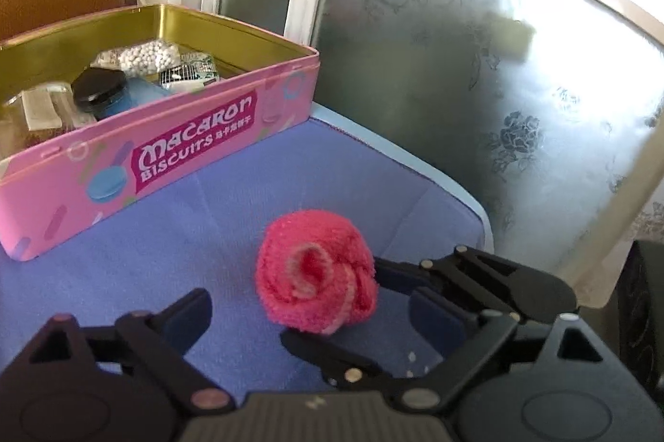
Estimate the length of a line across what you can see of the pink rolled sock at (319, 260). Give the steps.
Actual size ≈ 5.8 cm
Opposite edges: (308, 332), (327, 211)
Apparent size = √((327 − 308)² + (332 − 211)²) = 122 px
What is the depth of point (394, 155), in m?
0.321
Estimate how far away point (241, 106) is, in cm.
24.1
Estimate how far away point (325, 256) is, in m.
0.153
